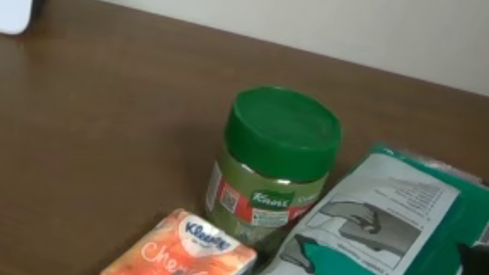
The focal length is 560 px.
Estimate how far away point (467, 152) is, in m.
0.50
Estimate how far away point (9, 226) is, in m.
0.32
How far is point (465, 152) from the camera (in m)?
0.50
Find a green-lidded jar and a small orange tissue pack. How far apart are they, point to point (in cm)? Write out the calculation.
Green-lidded jar: pixel (283, 132), depth ≈ 30.8 cm
Small orange tissue pack: pixel (188, 260), depth ≈ 29.2 cm
Offset across the image ≈ 8.5 cm
Depth offset = 30.8 - 29.2 = 1.6 cm
Straight-line distance = √(offset across the image² + depth offset²) = √(8.5² + 1.6²) = 8.6 cm
